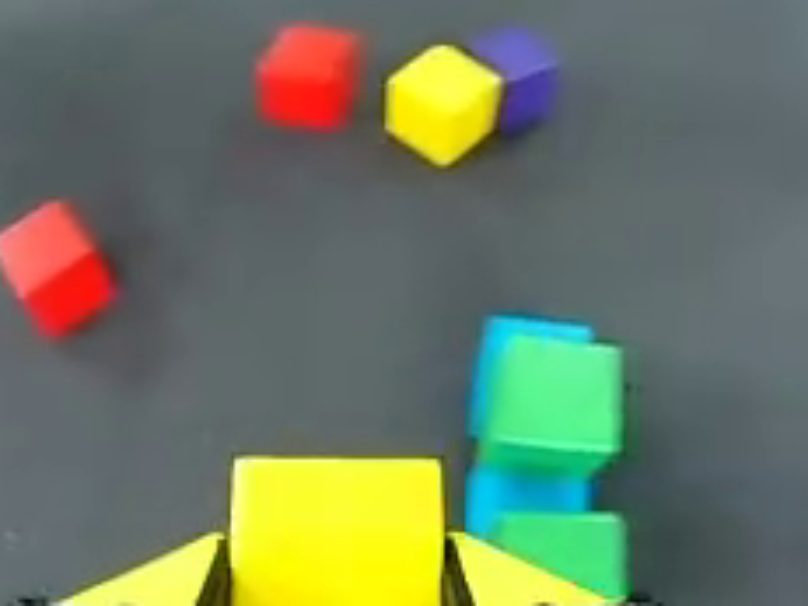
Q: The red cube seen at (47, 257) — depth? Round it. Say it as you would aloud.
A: Twenty-four centimetres.
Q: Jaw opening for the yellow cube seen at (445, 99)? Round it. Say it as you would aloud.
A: Four centimetres.
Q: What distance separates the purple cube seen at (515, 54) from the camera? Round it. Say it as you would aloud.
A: Twenty-nine centimetres.
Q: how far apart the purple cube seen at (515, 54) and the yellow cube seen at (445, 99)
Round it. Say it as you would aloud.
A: Four centimetres.
